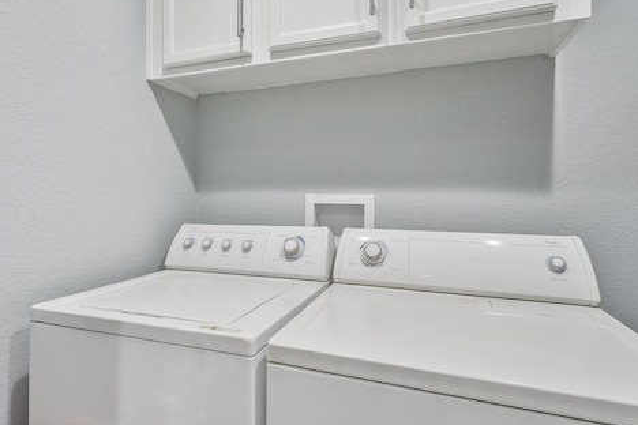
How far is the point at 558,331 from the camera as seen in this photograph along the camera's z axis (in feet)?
2.60

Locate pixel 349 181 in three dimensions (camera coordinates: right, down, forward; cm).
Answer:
(11, -12, 137)

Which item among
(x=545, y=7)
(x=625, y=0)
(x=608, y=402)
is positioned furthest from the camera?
(x=625, y=0)

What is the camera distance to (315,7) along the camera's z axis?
105 cm

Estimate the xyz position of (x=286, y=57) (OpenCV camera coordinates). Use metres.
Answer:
(-0.10, -0.49, 1.11)

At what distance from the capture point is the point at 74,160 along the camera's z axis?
1.02 m

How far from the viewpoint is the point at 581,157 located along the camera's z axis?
1146mm

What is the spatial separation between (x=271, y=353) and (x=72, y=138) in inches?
33.6

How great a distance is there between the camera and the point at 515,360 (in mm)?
641

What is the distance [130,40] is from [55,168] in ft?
1.73

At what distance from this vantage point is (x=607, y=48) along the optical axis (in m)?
1.11

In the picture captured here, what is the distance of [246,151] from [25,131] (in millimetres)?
762

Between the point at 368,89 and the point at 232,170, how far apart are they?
0.65 metres

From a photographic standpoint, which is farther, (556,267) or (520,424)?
(556,267)

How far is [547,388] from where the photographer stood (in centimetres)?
55

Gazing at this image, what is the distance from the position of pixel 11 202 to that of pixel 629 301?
1731 millimetres

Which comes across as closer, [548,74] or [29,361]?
[29,361]

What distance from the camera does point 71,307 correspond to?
85 cm

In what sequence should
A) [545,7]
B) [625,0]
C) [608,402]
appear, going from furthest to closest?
[625,0], [545,7], [608,402]

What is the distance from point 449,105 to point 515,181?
0.33 metres

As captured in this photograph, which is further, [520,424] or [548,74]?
[548,74]

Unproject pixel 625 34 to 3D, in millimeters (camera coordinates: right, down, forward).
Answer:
(920, -540, 1087)

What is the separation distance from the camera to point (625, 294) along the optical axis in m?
1.14
